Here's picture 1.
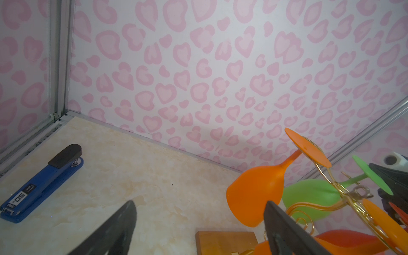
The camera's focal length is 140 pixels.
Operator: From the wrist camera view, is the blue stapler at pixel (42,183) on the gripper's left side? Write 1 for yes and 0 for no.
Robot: 1
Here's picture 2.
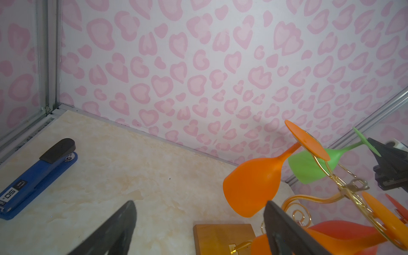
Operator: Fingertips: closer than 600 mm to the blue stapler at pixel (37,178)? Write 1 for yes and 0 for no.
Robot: 1
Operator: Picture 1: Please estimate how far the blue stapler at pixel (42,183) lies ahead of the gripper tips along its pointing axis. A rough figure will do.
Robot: 138 mm.
